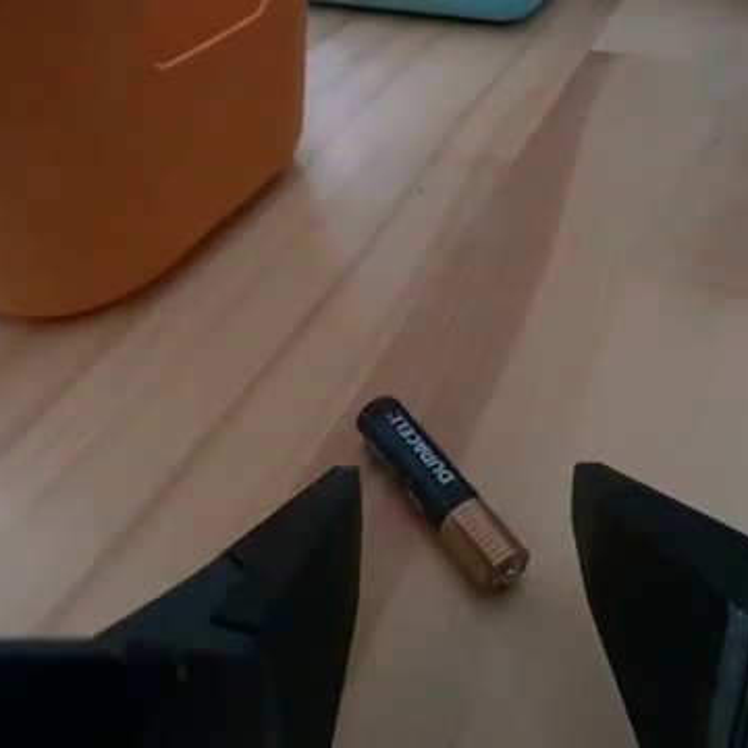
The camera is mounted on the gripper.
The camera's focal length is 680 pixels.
How long does the black-and-copper battery at [487, 549] measure from end to end? Tell me briefly.
Around 43 millimetres long.
Tell me the distance from the camera to the black-and-copper battery at [487, 549]. Tell me briefly.
Maybe 112 millimetres.
